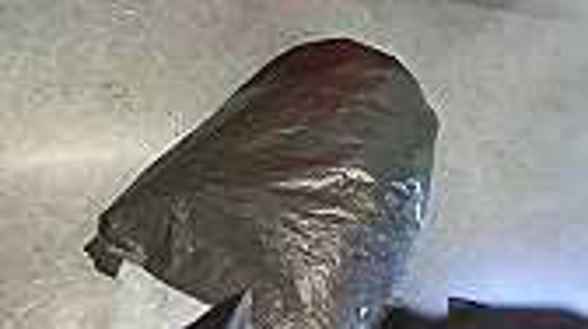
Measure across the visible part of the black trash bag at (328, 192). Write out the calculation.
True size ≈ 20.1 cm
Endpoints: (182, 140), (416, 224)
Size in pixels = √((416 - 182)² + (224 - 140)²) = 249 px
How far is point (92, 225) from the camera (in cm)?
37.3
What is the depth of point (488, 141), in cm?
70.5
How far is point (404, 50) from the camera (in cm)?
67.7
